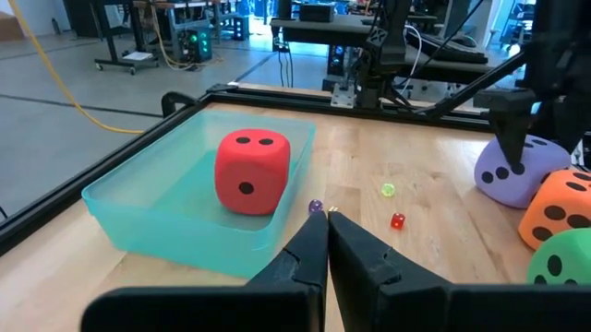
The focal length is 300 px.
Operator: What is the distance that the fingertips are from the purple die at <510, 184> (cm)? Round it. Just the number.
Robot: 39
Operator: In the wrist-mounted camera's picture, how far above or below the tool's aim does the green die at <560, 259> appear (cm)? Round it.
Robot: down by 10
Operator: What is the forward (approach-axis) distance from the jaw tips to the teal tray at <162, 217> (cm)? Round it. Just the number.
Robot: 14
Operator: How far ahead of your fingertips is the green die at <560, 259>, counting only the way the gripper faces (cm)? Round it. Just the number.
Robot: 11
Operator: right of the claw: the red die at <251, 171>? (Y/N)
Robot: N
Operator: Need the left-right offset of the teal tray wrt the fingertips. Answer in cm. Round it.
Robot: left by 13
Operator: Question for the scene: gripper goes 12 centimeters ahead in its facing direction — is the red die at <251, 171> still beyond it? (Y/N)
Robot: Y
